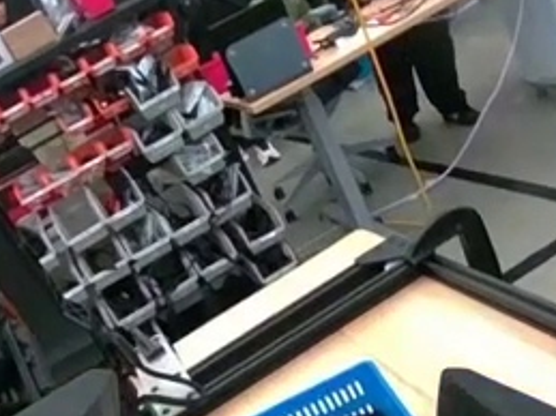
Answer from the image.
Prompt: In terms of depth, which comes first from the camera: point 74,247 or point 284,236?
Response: point 74,247

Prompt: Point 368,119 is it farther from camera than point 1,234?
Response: yep

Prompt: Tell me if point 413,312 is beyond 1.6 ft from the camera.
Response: yep

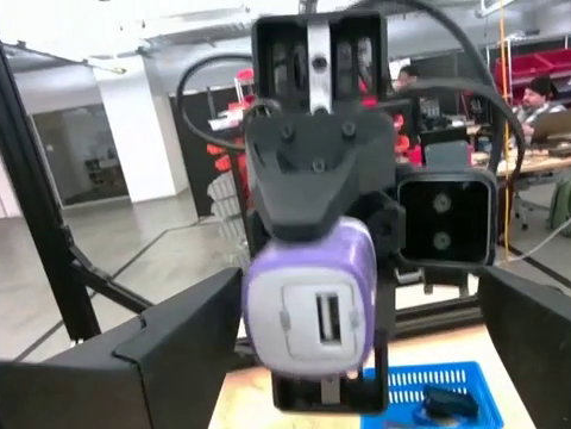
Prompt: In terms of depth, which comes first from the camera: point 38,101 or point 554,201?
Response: point 554,201

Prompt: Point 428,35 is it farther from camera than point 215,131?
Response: yep

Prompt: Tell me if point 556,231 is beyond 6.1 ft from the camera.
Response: yep

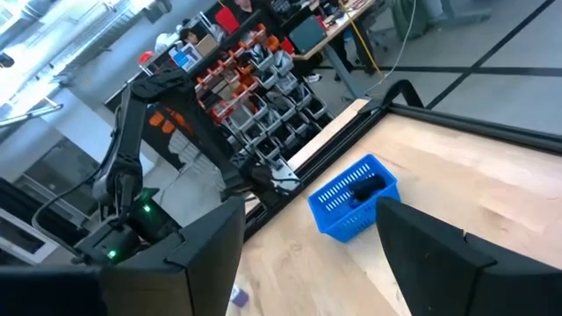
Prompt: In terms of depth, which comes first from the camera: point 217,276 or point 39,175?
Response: point 217,276

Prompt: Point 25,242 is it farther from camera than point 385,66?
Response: yep

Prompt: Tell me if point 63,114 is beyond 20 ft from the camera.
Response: nope

